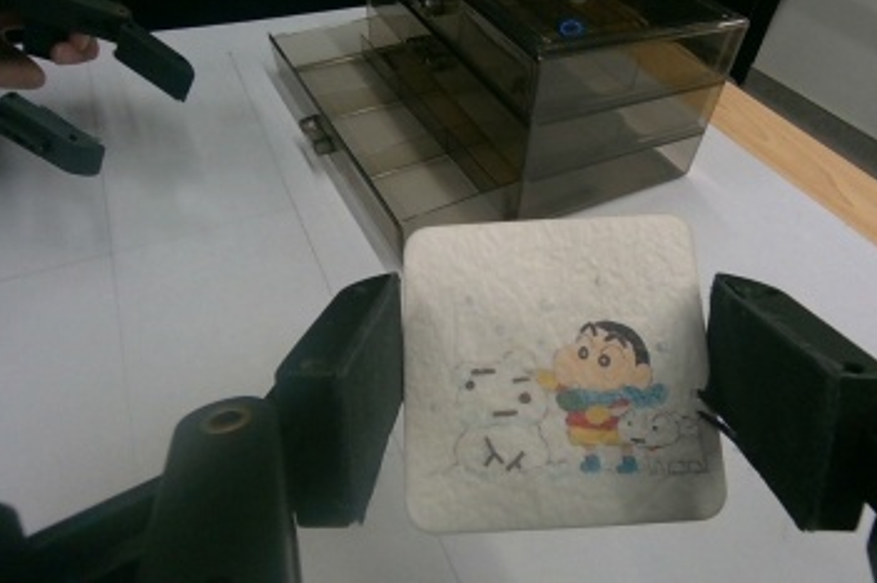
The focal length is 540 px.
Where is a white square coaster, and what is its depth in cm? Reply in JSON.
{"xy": [561, 439], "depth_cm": 7.9}
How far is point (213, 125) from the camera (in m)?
0.348
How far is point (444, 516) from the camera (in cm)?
7.9
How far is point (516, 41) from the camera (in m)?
0.237
